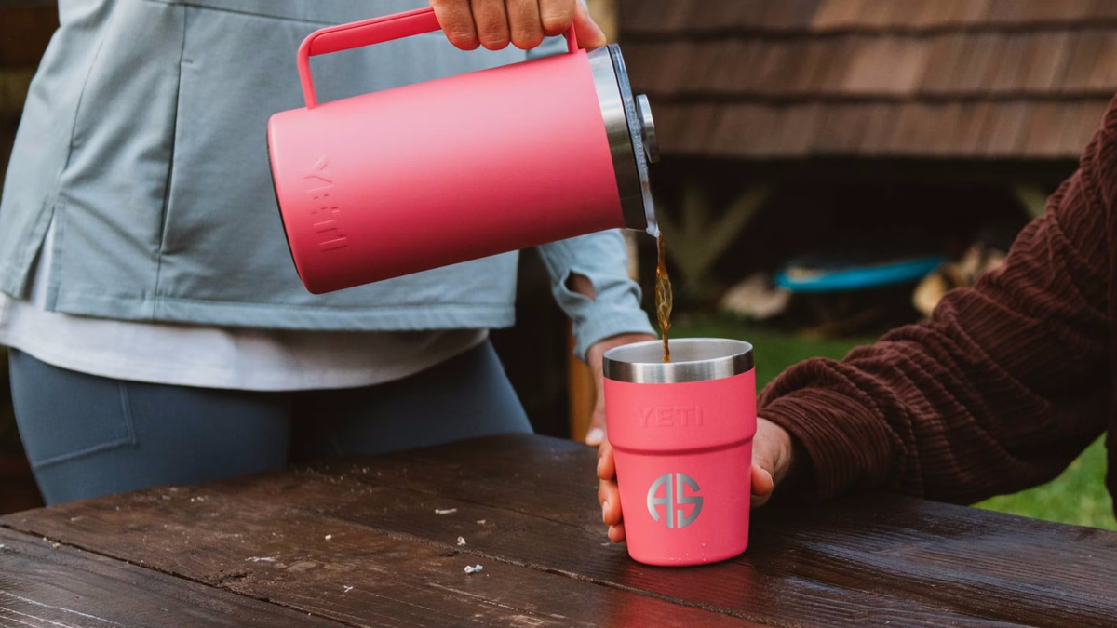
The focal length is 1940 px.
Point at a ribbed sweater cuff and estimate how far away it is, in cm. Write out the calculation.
Position in the image: (834, 438)
Edges: (780, 396), (884, 479)
Apparent size = √((884 - 780)² + (479 - 396)²) = 133 px
Physical size ≈ 8.8 cm
Depth = focal length × physical size / apparent size = 1940 × 8.8 / 133 = 128.4 cm
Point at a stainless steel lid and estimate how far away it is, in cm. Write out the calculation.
Position in the image: (626, 135)
Edges: (607, 46), (652, 233)
Apparent size = √((652 - 607)² + (233 - 46)²) = 192 px
Physical size ≈ 11.0 cm
Depth = focal length × physical size / apparent size = 1940 × 11.0 / 192 = 111.1 cm
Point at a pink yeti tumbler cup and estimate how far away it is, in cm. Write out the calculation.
Position in the image: (682, 446)
Edges: (680, 339), (687, 565)
Apparent size = √((687 - 680)² + (565 - 339)²) = 226 px
Physical size ≈ 13.1 cm
Depth = focal length × physical size / apparent size = 1940 × 13.1 / 226 = 112.5 cm
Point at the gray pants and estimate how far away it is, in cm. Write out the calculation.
Position in the image: (236, 422)
Edges: (22, 436), (523, 409)
Apparent size = √((523 - 22)² + (436 - 409)²) = 502 px
Physical size ≈ 35.6 cm
Depth = focal length × physical size / apparent size = 1940 × 35.6 / 502 = 137.6 cm
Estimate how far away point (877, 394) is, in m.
1.304
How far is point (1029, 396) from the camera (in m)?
1.355
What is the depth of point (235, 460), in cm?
138.7
